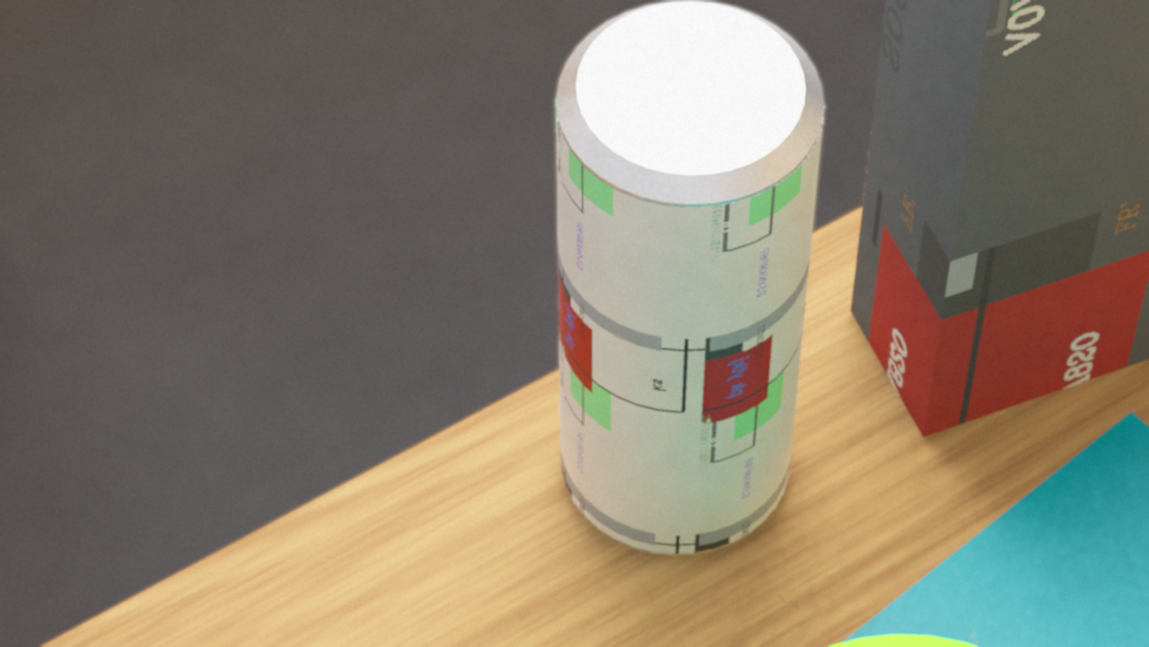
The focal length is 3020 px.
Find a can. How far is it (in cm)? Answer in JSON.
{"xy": [683, 270], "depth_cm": 59.8}
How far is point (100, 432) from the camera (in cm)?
182.3
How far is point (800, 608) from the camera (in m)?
0.68
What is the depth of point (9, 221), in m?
1.92
